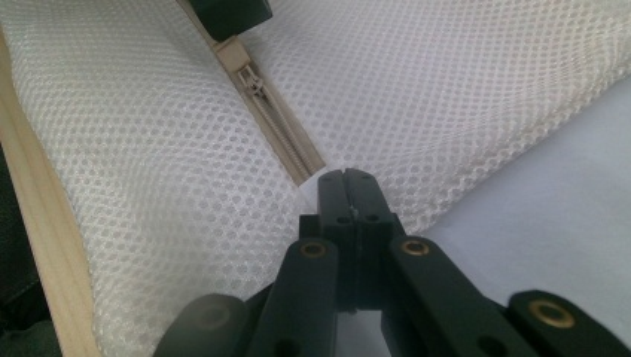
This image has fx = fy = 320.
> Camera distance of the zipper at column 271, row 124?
10.7cm
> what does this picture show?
A dark robotic gripper positioned over white mesh fabric near the end of a beige zipper.
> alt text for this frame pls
Black gripper at the end of a zipper on white mesh fabric.
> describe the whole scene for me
A white mesh fabric item with a beige zipper lies on a pale surface. Dark gripper fingers with brass-colored rings reach in from the bottom, and another dark part shows at the top by the zipper. A strip of light wood runs down the left edge.
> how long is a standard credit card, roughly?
About 86 mm
